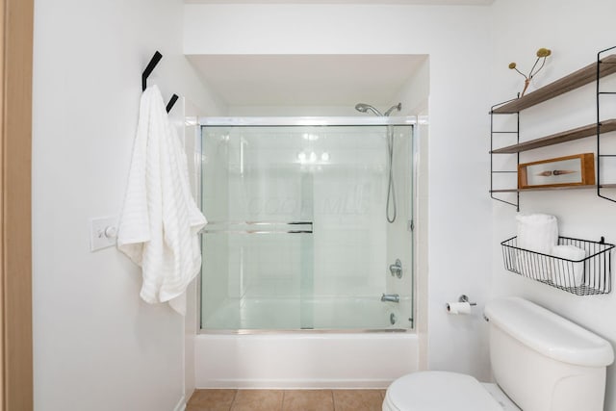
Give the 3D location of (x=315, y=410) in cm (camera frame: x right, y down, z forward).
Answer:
(4, 113, 162)

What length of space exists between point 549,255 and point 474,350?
83 centimetres

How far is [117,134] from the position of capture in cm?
108

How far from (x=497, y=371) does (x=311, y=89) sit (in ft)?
6.61

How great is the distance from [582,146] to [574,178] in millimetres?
128

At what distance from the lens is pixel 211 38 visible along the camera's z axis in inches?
66.0

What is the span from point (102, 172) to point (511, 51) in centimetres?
195

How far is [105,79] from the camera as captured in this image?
101 centimetres

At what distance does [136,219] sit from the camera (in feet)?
3.56

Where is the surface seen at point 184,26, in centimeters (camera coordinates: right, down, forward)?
(-70, -101, 167)

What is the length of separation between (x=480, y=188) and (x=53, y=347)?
1.94 m

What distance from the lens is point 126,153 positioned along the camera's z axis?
114cm

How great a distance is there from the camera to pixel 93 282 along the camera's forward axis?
0.97 metres

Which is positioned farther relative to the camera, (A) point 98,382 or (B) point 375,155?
(B) point 375,155

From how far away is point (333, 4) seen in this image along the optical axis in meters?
1.66

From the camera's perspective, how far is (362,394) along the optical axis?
1.75m

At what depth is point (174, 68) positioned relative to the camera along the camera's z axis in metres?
1.55

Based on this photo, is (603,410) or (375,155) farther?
(375,155)

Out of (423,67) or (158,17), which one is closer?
(158,17)

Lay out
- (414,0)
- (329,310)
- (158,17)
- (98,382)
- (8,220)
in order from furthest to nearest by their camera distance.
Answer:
(329,310), (414,0), (158,17), (98,382), (8,220)

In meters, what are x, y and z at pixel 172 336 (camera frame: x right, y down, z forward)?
(-0.71, 0.69, 1.55)

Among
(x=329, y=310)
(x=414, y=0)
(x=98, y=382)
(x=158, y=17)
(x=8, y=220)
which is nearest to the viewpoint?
(x=8, y=220)

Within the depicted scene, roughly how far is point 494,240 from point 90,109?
1963 mm
